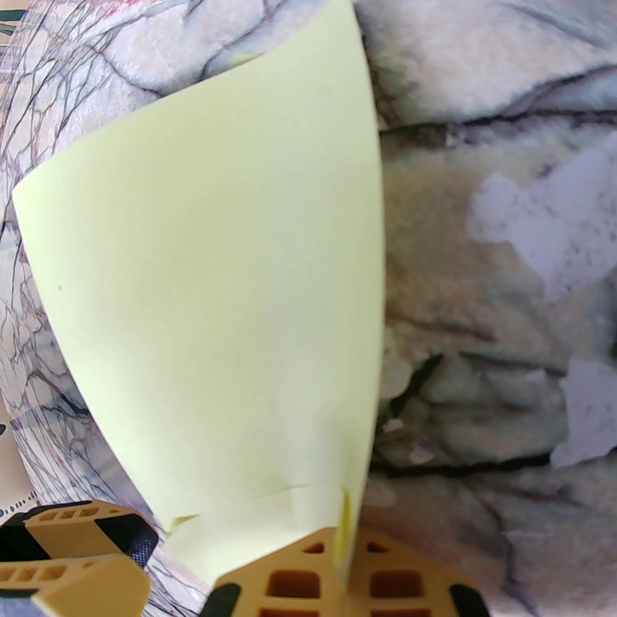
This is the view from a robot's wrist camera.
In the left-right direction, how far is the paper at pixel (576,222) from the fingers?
right 3.5 centimeters
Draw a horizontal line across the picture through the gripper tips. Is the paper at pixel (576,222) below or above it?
above
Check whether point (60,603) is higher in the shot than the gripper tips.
no
